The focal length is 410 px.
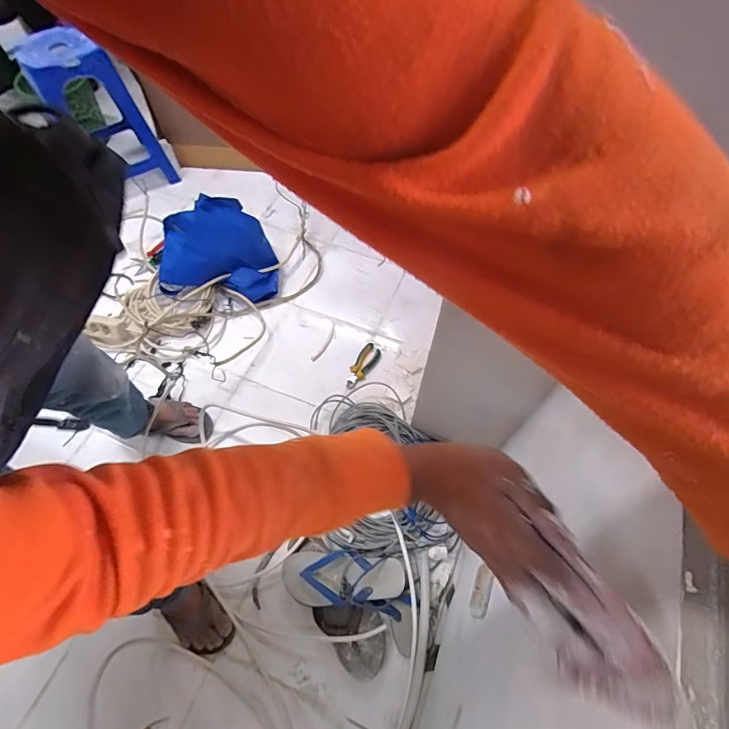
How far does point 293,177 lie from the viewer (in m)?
0.150

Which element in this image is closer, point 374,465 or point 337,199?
point 337,199

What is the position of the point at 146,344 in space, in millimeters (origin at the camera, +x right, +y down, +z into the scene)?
(-673, -61, 1277)

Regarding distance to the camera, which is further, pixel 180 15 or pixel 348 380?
pixel 348 380

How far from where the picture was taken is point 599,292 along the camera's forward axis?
137 millimetres

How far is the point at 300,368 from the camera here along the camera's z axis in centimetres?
126.1

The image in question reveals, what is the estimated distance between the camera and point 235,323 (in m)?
1.318

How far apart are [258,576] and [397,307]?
34.16 inches

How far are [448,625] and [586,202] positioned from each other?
962 mm

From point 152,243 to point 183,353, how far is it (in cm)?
50.8

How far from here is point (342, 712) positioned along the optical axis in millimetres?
845

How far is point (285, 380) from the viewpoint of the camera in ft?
4.065

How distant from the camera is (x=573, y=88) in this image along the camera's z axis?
0.112 meters

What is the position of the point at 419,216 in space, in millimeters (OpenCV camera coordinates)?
(17, -46, 129)

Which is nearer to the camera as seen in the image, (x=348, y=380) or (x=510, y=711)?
(x=510, y=711)

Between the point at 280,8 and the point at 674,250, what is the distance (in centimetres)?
12.5

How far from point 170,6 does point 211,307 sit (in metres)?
1.287

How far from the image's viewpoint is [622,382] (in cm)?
15.8

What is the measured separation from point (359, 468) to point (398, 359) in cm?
97.3

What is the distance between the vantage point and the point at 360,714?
843mm

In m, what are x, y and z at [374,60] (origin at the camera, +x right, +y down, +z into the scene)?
(0.003, -0.077, 0.105)

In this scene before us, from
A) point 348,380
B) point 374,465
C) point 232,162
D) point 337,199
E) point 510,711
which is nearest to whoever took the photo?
point 337,199

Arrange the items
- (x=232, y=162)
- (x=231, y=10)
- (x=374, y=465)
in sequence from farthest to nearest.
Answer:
(x=232, y=162), (x=374, y=465), (x=231, y=10)
